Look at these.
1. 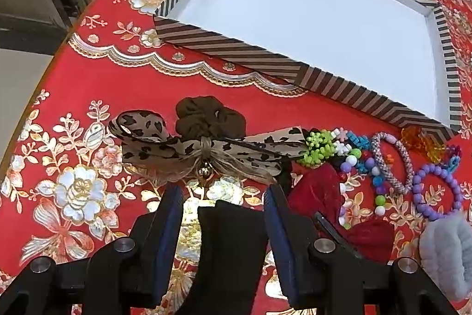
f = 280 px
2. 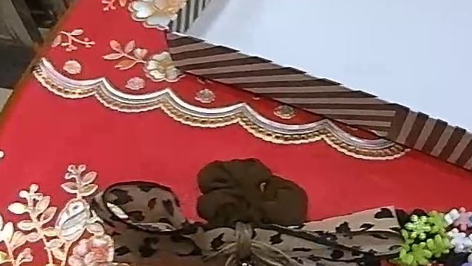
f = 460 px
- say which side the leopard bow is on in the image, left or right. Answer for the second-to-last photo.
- left
